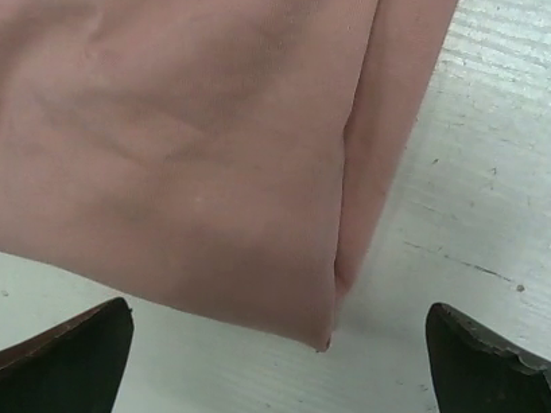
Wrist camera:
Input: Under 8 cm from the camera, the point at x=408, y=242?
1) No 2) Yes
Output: 1
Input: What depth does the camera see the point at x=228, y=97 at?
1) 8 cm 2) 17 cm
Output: 2
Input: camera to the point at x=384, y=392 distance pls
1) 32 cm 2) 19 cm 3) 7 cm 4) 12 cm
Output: 2
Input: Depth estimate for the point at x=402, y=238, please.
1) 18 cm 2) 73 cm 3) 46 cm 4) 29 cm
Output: 1
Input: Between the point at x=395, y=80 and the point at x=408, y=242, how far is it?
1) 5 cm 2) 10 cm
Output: 1
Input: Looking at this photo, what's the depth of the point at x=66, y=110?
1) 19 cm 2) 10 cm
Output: 1
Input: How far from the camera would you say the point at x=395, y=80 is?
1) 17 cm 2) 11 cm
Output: 1
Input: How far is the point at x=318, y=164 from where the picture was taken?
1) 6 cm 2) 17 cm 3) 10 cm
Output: 2
